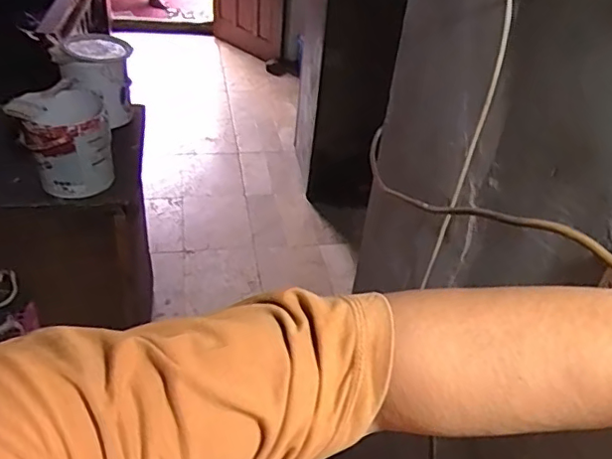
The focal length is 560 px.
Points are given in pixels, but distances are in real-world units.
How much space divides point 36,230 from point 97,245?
0.165 metres

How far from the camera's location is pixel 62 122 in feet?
4.693

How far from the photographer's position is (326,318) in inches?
12.36

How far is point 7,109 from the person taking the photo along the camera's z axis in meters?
1.454

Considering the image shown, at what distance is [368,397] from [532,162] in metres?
0.439

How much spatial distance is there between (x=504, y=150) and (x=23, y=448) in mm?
625

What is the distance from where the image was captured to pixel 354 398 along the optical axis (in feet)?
1.025

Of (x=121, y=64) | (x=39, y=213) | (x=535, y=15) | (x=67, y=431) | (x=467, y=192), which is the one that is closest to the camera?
(x=67, y=431)

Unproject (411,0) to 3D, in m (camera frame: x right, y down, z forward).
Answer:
(0.180, -0.389, 0.949)

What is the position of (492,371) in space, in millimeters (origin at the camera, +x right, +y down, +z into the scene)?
(94, 72, 283)

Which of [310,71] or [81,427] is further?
[310,71]

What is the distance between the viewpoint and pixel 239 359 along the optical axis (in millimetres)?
299

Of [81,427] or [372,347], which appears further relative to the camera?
[372,347]

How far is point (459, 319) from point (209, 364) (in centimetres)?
13.5

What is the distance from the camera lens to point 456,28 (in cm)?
83.0

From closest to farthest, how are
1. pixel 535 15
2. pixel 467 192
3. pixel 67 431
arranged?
pixel 67 431, pixel 535 15, pixel 467 192

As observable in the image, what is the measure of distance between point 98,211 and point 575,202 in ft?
4.070

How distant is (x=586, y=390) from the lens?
26.4 centimetres

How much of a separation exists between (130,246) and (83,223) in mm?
141

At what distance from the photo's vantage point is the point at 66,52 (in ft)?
5.747

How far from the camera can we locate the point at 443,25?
0.867 meters

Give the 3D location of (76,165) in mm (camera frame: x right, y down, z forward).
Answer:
(-595, -166, 1443)

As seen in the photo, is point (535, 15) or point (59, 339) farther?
point (535, 15)
